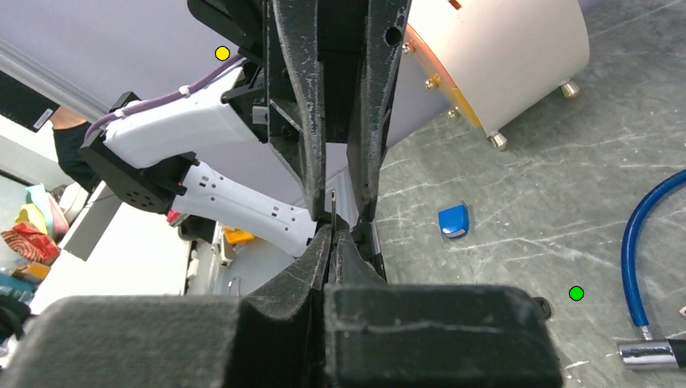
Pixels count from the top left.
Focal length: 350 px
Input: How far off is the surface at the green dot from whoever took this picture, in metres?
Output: about 0.399 m
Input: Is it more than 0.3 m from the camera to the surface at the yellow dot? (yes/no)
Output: yes
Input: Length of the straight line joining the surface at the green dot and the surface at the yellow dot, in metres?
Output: about 0.655 m
